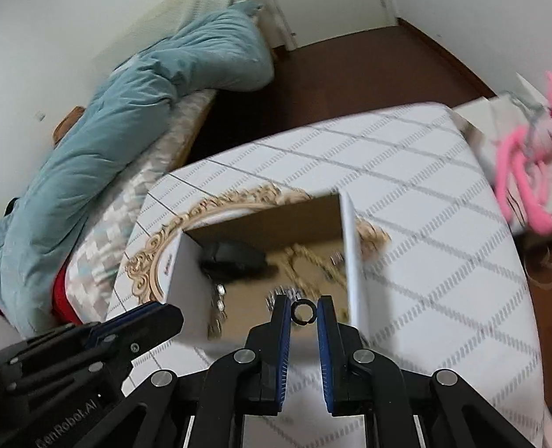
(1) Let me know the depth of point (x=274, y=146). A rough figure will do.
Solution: 16 in.
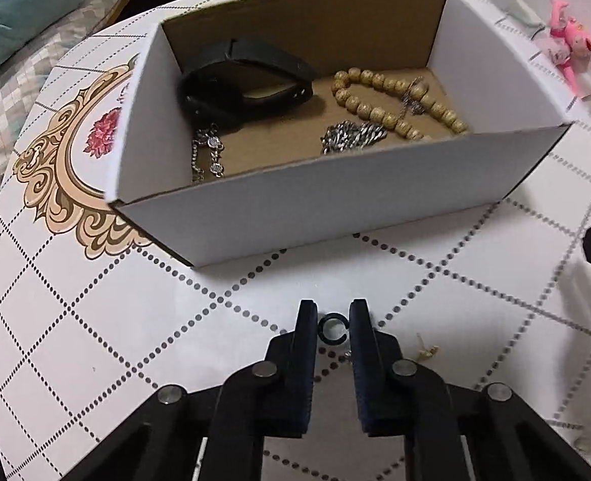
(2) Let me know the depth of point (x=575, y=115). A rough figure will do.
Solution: 6 in.
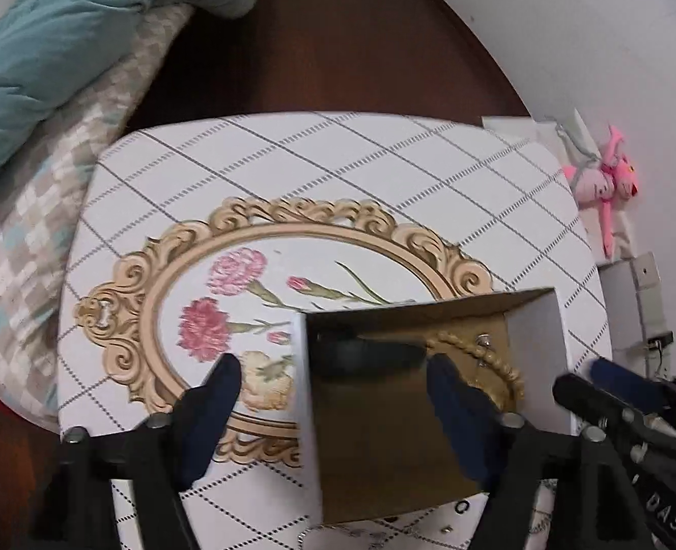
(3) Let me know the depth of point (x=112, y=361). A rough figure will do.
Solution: 8 in.
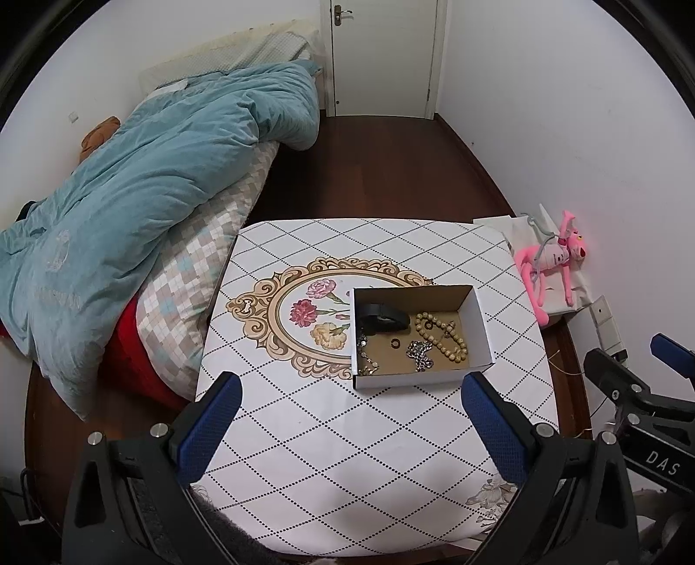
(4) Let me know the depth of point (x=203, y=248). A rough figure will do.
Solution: 18 in.
